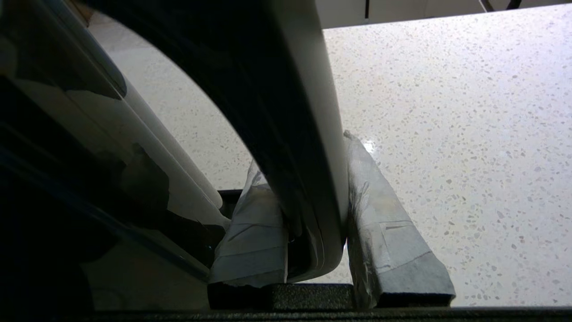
Input: How much farther into the scene does the point at (157, 70) lie than the point at (457, 200)? Measure in cm. Format: JSON
Output: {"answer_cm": 17.6}
Input: How far apart, point to point, are the point at (157, 70) and the point at (516, 188)? Measure in cm. Format: JSON
Output: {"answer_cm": 43.2}
Input: Please tell me the depth of the point at (516, 188) as seen from the camera. Measure in cm. Format: JSON
Output: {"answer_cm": 22.4}
Input: Determine the distance from the point at (436, 139) to the point at (457, 200). Measure in cm. Format: JSON
Output: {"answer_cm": 6.1}
Input: Estimate the true distance between the point at (435, 78) and the point at (407, 61). Measure in cm. Format: JSON
Output: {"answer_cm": 4.0}
Input: Depth ordering question: the point at (436, 139) in front of the point at (407, 61) relative to the camera? Format: JSON
Output: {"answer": true}
Input: What depth does the camera see the point at (351, 96) at? Measure in cm. Format: JSON
Output: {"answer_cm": 31.0}
